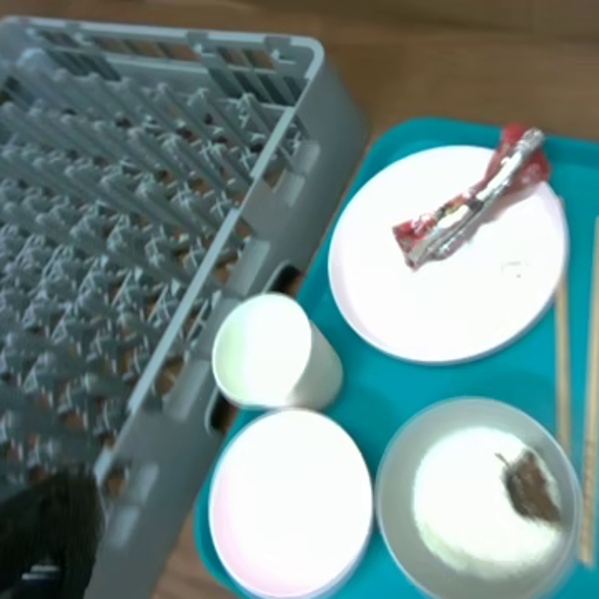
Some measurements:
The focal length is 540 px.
to line up with the gripper, the plate located at 440,313 should go in the frame to the left.
The correct sideways move for the gripper to line up with the rice located at 491,543 is to the right.
In order to be centred horizontally, the chopstick located at 596,343 would have to be shifted to the left.
Gripper direction (vertical, image) to get away from the rice located at 491,543: up.
